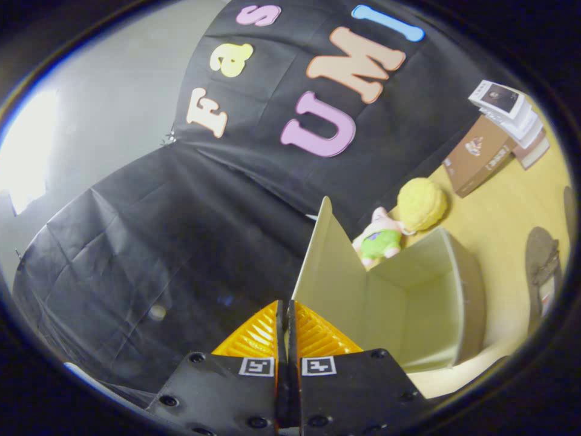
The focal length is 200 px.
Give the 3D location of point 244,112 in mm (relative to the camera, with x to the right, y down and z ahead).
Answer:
(-245, -647, 904)

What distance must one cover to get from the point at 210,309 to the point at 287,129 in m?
0.980

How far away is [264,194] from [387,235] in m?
0.743

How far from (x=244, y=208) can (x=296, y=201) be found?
12.59 inches

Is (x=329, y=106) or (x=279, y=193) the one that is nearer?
(x=329, y=106)

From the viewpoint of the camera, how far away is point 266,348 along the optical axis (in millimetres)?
76

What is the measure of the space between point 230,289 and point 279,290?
0.214m

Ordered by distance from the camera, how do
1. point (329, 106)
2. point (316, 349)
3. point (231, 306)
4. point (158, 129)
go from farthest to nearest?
1. point (158, 129)
2. point (329, 106)
3. point (231, 306)
4. point (316, 349)

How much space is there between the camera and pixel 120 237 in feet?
1.937

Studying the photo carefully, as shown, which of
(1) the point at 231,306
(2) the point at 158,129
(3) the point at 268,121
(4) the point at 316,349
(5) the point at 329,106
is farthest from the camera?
(2) the point at 158,129

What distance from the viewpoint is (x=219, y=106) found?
2.968 feet

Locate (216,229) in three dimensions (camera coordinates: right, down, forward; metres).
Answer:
(-0.333, 0.059, 0.849)

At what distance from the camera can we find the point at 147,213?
72.8 cm

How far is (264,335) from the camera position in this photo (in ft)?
0.288

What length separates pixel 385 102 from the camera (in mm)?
651

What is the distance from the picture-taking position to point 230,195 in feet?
3.392

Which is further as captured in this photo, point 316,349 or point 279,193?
point 279,193

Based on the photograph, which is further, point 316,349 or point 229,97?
point 229,97

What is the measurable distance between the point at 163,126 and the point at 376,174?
1.458 meters

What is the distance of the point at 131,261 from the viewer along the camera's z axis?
55.8 centimetres

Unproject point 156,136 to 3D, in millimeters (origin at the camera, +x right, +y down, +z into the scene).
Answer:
(-988, -705, 1105)

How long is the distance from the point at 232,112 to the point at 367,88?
708mm

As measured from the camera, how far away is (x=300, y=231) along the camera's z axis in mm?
1071
